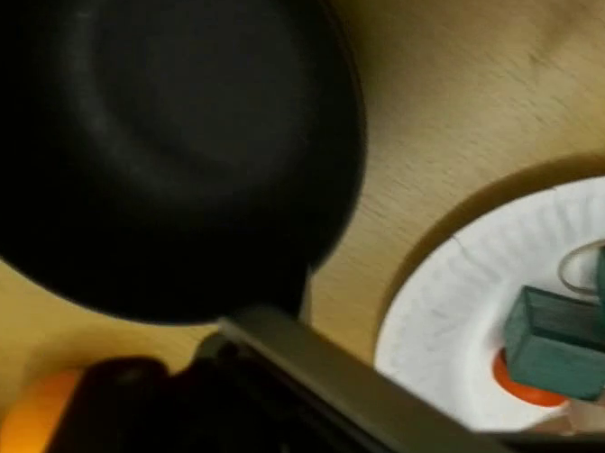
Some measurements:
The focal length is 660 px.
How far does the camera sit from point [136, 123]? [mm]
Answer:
300mm.
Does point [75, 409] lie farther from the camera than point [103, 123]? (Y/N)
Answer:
N.
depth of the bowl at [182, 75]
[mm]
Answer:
284mm.
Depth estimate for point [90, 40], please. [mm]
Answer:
285mm.
